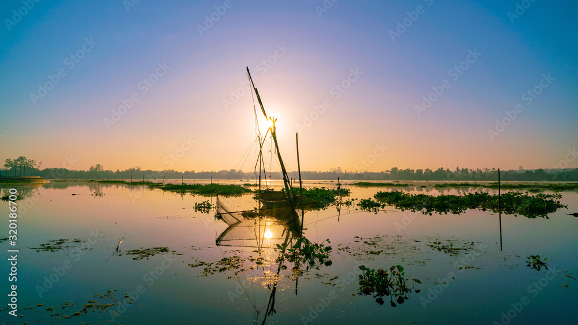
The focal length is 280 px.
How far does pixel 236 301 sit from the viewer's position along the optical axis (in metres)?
6.98

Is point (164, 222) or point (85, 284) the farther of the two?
point (164, 222)

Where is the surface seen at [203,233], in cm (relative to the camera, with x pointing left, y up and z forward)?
(459, -381, 1500)

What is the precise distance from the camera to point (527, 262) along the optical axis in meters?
9.99

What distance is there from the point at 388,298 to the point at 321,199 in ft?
87.9

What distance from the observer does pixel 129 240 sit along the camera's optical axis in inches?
517

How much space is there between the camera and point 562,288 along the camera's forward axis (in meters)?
7.74

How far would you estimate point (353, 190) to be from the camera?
5541cm

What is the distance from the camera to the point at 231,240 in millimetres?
12672

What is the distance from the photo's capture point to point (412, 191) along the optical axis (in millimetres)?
52281

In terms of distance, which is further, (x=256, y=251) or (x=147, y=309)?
(x=256, y=251)

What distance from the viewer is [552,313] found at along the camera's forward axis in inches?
255

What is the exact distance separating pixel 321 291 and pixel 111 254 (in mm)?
8398

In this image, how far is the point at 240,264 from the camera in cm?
979

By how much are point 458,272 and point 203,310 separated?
25.7 ft

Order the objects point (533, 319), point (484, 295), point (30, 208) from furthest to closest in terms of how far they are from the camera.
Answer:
point (30, 208) > point (484, 295) > point (533, 319)

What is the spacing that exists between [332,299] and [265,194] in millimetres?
14244

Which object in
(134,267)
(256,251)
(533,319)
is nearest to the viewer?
(533,319)

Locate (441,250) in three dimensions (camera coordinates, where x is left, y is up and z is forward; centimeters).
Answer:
(-630, -365, 1162)

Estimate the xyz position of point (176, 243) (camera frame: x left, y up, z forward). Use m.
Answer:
(5.15, -3.70, 12.79)

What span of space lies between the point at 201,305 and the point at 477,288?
24.3ft

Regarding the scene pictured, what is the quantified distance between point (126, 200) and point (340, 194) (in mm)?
27065

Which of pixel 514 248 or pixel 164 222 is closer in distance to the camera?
pixel 514 248
